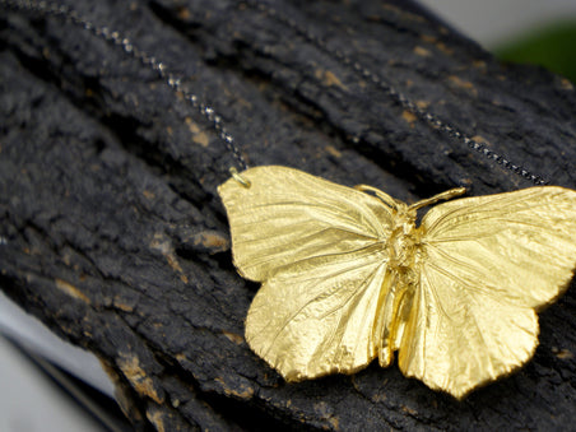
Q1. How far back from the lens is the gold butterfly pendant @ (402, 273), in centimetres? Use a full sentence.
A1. The z-distance from the camera to the gold butterfly pendant @ (402, 273) is 11.9 centimetres.

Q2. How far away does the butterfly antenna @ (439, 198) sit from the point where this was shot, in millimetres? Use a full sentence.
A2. The distance from the camera to the butterfly antenna @ (439, 198) is 126 millimetres.

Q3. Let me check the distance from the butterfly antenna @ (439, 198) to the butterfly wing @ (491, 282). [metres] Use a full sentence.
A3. The segment joining the butterfly antenna @ (439, 198) and the butterfly wing @ (491, 282) has a length of 0.018 metres.

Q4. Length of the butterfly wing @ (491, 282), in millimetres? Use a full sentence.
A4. The longest side of the butterfly wing @ (491, 282) is approximately 31 millimetres.

